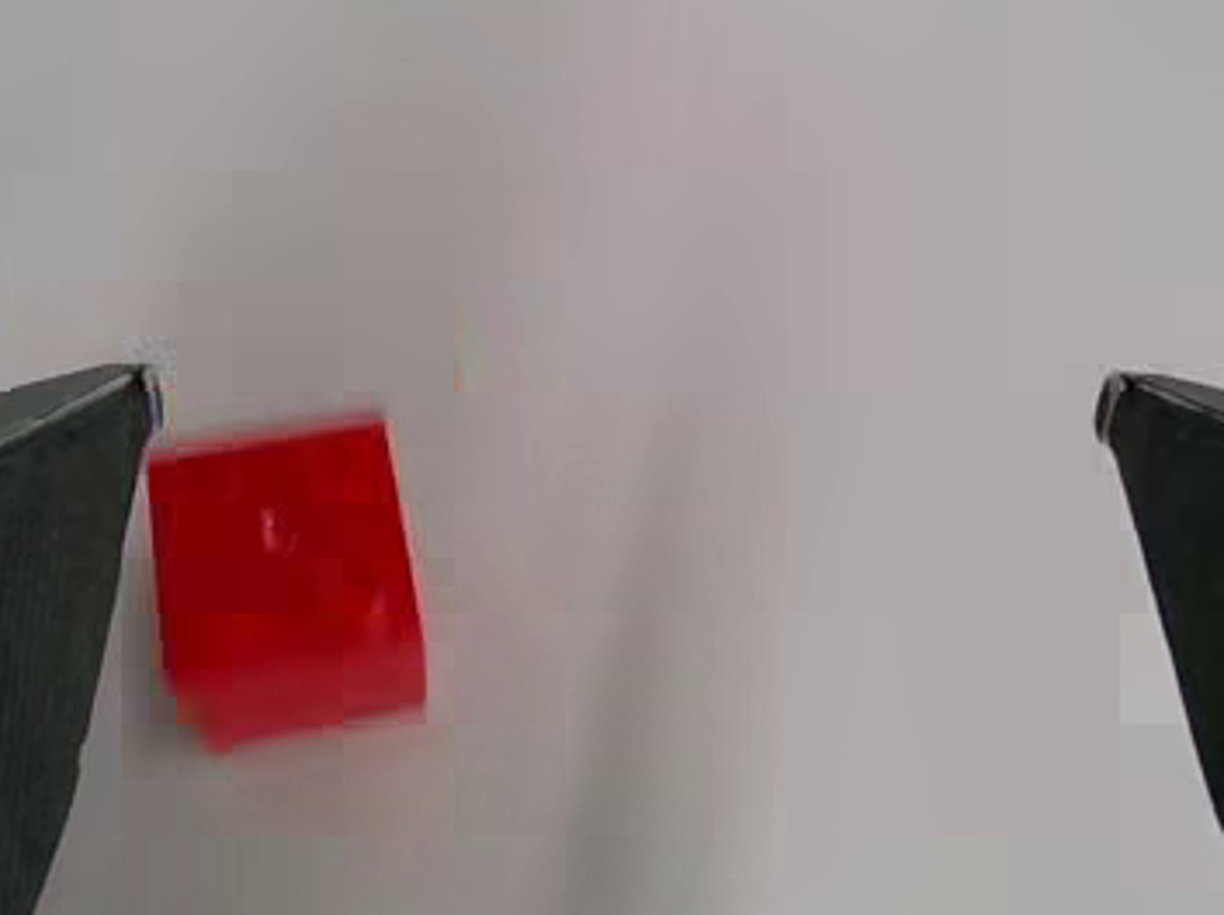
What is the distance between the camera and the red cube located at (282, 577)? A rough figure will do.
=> roughly 16 cm
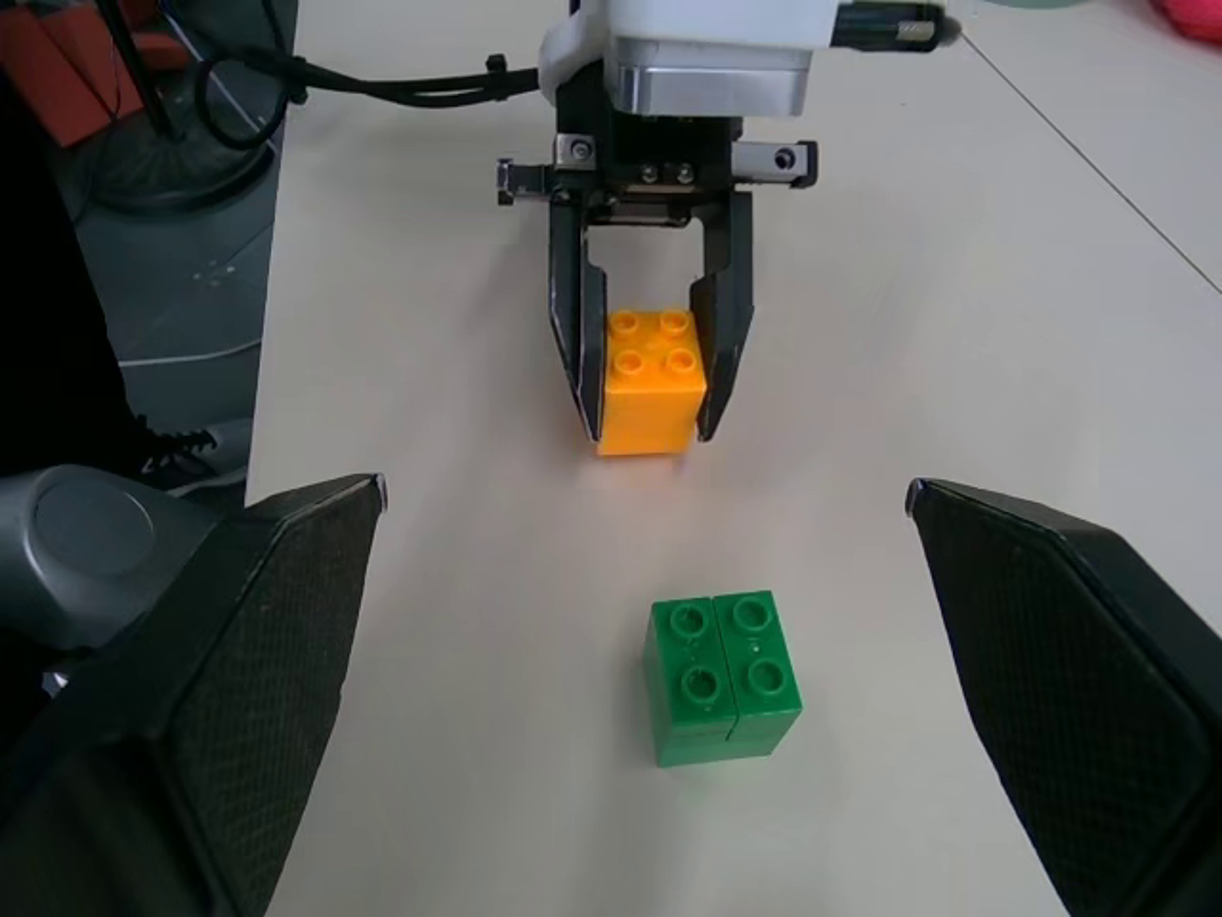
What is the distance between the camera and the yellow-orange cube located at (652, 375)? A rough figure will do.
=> roughly 22 cm
